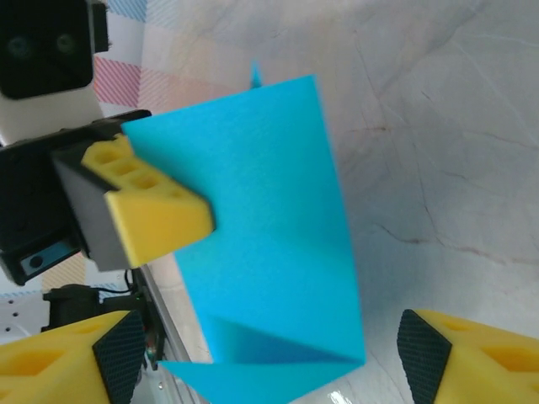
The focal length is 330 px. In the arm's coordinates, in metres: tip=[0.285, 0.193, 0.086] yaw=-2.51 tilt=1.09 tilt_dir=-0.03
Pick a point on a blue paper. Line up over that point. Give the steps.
Blue paper: at (272, 281)
Going straight down, the gripper lands at: (353, 312)
Error right in the image ~ -0.027 m
Error up in the image ~ 0.010 m
Image right, in the arm's axes = (cos(yaw), sin(yaw)) = (cos(-2.51), sin(-2.51)) = (-0.807, -0.590)
Image up, in the arm's axes = (-sin(yaw), cos(yaw)) = (0.590, -0.807)
Move = error right * image right + error up * image up = -0.027 * (-0.807, -0.590) + 0.010 * (0.590, -0.807) = (0.028, 0.008) m
Goal = tip + move = (0.285, 0.193) + (0.028, 0.008) = (0.313, 0.201) m
Length of the move = sqrt(0.028**2 + 0.008**2) = 0.029 m
Lined up already (within 0.02 m)? 0.029 >= 0.02, so no
